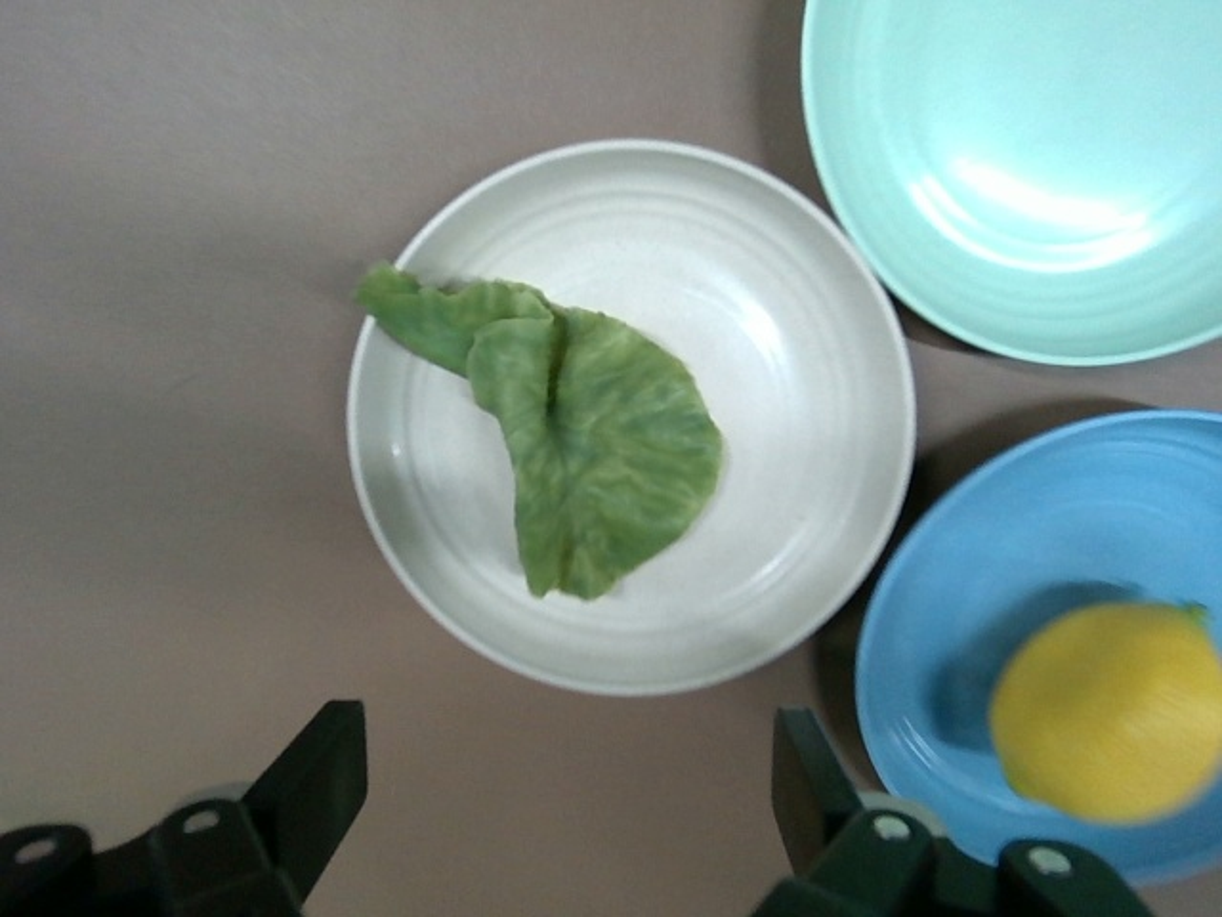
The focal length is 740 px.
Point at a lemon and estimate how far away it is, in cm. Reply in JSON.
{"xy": [1108, 713], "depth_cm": 24.2}
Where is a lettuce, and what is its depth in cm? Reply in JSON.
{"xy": [594, 440], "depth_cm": 27.1}
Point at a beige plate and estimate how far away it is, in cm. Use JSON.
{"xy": [802, 383], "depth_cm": 26.9}
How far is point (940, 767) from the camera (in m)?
0.302
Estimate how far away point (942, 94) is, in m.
0.243
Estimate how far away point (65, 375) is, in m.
0.288
